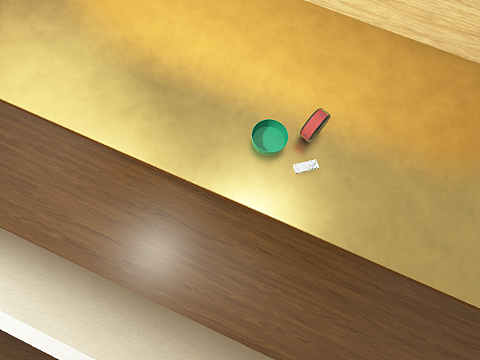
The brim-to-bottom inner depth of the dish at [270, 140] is 0.029 meters.
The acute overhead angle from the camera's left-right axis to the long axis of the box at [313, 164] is 15 degrees.
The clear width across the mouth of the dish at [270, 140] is 0.091 meters.
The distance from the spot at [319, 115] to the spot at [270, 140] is 0.138 meters.
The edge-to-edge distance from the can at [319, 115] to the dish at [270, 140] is 0.030 meters.
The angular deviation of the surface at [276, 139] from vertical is 90 degrees.
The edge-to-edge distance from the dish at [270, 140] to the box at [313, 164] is 0.047 meters.
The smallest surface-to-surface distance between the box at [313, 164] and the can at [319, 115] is 0.047 meters.
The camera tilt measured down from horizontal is 70 degrees.
